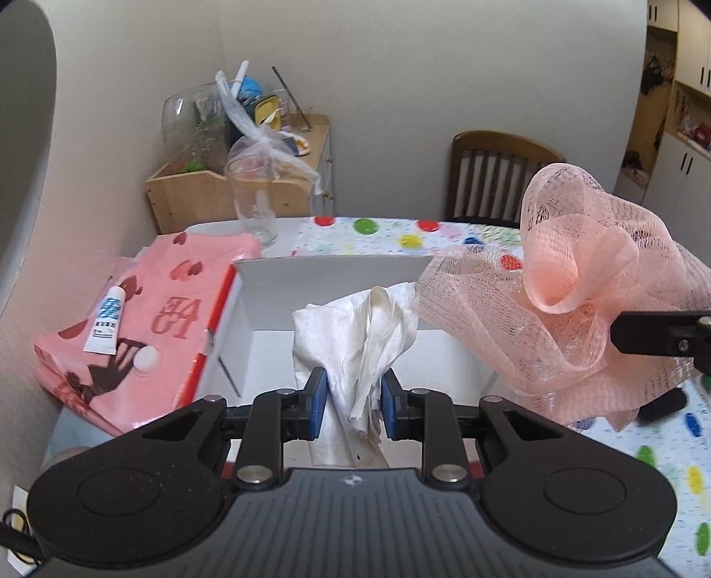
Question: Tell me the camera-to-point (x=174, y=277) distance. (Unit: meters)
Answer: 0.454 m

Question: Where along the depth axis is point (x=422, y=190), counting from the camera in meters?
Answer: 1.184 m

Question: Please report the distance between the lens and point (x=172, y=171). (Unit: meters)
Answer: 0.569 m

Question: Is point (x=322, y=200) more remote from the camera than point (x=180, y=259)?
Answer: yes

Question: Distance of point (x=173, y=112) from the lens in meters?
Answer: 0.480 m

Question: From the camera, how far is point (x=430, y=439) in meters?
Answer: 0.072 m

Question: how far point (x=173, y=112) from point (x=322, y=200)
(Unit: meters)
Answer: 0.470 m

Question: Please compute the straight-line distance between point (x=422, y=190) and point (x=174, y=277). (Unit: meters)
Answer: 0.974 m

